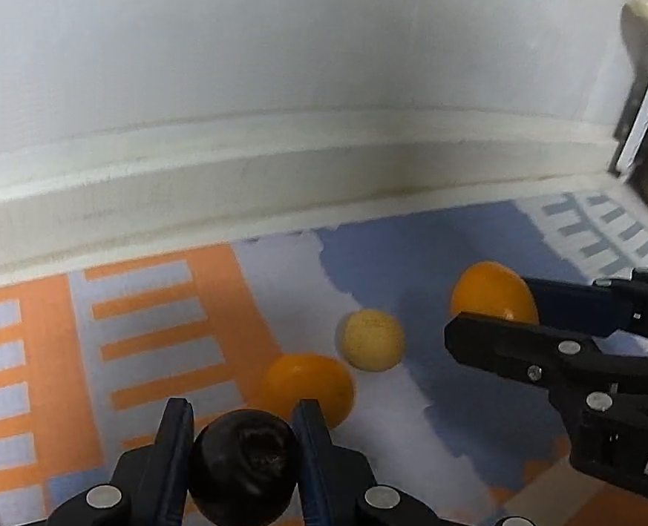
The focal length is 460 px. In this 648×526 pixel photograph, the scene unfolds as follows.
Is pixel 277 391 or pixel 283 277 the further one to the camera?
pixel 283 277

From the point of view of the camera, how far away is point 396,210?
1.018 ft

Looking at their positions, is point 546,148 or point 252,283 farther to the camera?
point 546,148

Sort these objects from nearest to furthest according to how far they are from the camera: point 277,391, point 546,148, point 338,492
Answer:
point 338,492, point 277,391, point 546,148

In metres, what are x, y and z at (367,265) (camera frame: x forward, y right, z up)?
(0.258, 0.024, -0.002)

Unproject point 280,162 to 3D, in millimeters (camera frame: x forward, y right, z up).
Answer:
(265, -25, 59)

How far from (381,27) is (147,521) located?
277mm

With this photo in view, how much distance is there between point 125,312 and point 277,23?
17.0 cm

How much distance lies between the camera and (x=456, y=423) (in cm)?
19.0

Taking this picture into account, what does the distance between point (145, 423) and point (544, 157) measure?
0.42m

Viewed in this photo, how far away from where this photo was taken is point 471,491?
0.17 meters

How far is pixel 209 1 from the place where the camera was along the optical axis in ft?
0.64

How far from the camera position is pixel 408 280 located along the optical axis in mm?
256

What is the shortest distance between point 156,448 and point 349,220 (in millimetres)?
218

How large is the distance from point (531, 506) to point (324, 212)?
0.21 metres

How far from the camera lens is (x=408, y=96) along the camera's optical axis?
301 millimetres

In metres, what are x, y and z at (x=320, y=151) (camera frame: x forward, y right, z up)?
(0.275, -0.001, 0.068)

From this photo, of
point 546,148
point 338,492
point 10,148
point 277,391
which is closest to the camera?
point 338,492

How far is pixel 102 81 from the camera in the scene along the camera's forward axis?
0.633ft

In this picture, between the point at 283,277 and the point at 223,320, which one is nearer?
the point at 223,320

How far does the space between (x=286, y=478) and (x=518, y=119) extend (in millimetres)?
382

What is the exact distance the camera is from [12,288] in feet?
0.62

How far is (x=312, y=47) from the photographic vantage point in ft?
0.79
